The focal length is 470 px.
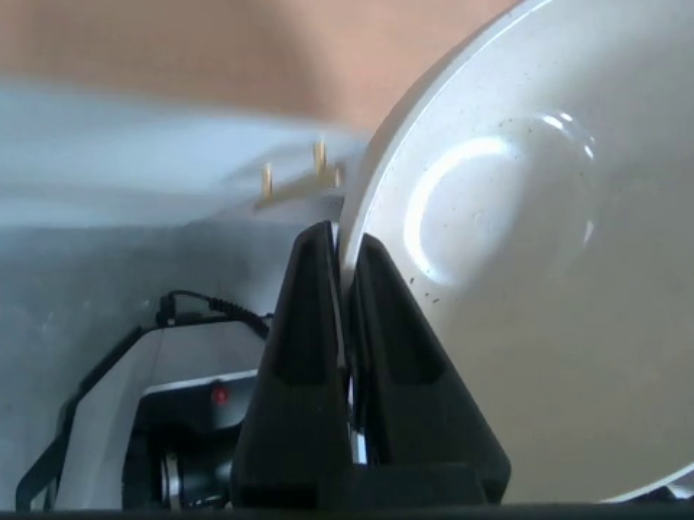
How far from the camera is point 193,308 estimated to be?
88.1cm

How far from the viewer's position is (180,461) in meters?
0.680

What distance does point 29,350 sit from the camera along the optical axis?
744 millimetres

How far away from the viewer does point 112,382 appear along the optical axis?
654 millimetres

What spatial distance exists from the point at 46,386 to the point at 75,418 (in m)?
0.182

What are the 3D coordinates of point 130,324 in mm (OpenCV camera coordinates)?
(-406, 121, 846)

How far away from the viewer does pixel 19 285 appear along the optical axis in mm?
733

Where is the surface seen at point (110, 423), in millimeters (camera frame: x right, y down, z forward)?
(-327, 227, 617)

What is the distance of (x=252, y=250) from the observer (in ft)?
3.240

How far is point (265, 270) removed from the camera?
100.9 centimetres

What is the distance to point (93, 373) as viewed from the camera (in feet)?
2.497

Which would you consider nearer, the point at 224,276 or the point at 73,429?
the point at 73,429

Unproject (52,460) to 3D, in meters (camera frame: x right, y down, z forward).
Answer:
(-0.432, 0.295, 0.643)

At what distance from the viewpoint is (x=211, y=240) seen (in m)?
0.930

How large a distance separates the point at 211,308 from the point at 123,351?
7.17 inches

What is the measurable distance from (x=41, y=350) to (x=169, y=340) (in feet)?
0.797

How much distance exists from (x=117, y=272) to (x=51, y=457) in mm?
327

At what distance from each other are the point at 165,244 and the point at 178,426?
0.352m

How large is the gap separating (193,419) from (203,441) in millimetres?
38
